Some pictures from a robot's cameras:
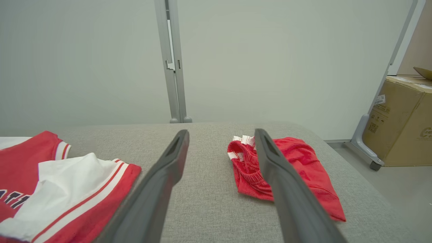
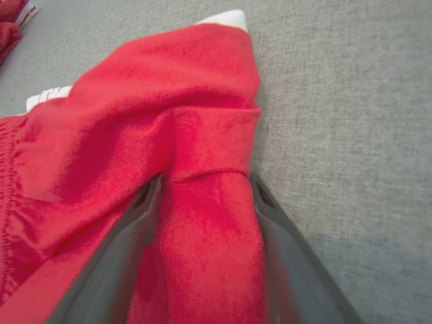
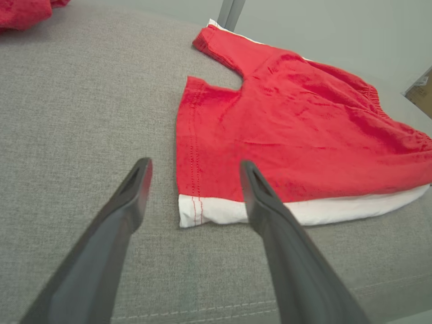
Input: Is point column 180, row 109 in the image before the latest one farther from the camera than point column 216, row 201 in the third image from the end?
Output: no
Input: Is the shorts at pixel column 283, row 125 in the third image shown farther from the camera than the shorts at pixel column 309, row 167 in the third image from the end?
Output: no
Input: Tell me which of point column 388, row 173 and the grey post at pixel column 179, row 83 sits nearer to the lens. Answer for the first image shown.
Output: grey post at pixel column 179, row 83
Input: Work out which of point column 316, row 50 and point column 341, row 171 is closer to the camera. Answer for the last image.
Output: point column 341, row 171
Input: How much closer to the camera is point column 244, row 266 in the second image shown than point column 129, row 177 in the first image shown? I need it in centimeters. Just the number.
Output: 17.3
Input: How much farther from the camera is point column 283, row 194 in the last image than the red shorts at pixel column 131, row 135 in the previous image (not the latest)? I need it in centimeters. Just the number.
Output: 8.3
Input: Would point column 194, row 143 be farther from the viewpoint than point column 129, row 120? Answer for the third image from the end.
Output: no
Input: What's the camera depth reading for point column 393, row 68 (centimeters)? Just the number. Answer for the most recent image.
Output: 91.9
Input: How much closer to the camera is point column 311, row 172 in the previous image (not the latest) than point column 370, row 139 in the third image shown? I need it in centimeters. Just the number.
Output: 17.5
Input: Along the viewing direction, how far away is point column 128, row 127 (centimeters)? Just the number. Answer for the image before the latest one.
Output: 9.9
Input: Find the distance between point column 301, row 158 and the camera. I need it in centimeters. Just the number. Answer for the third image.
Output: 20.9
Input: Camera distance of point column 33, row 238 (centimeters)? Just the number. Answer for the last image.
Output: 10.9
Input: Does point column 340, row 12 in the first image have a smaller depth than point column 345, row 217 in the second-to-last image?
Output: no
